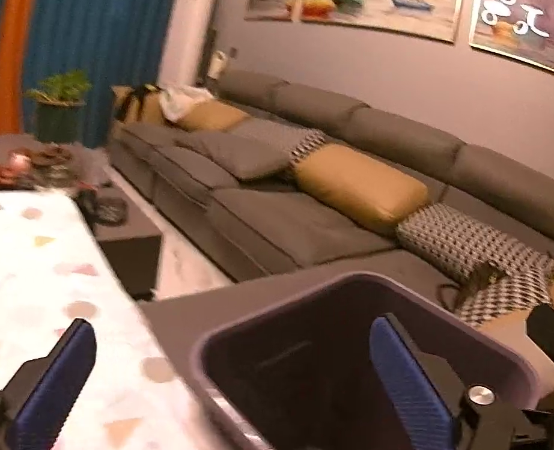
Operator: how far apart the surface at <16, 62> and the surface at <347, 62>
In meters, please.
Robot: 2.53 m
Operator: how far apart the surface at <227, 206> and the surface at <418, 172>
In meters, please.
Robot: 0.96 m
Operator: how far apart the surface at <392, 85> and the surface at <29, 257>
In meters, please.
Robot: 2.05 m
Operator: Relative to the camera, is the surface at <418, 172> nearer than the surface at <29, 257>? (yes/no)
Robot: no
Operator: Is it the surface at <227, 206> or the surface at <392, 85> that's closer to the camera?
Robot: the surface at <227, 206>
